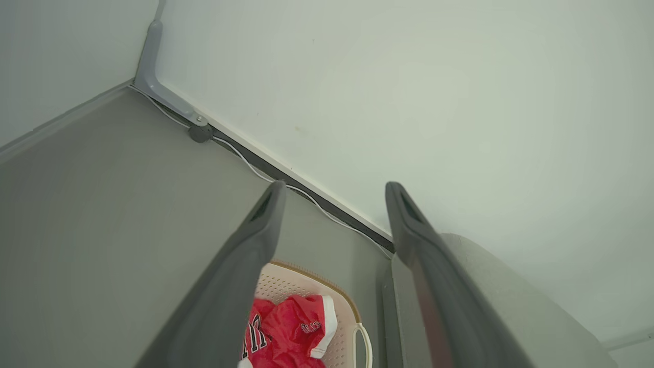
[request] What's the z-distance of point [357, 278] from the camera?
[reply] 28.8 inches.
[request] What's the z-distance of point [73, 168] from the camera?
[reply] 16.9 inches.
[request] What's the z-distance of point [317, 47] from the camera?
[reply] 20.9 inches.
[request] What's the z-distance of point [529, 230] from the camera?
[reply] 32.1 inches.
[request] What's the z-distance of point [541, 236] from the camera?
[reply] 32.4 inches.
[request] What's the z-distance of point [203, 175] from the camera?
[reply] 23.7 inches.
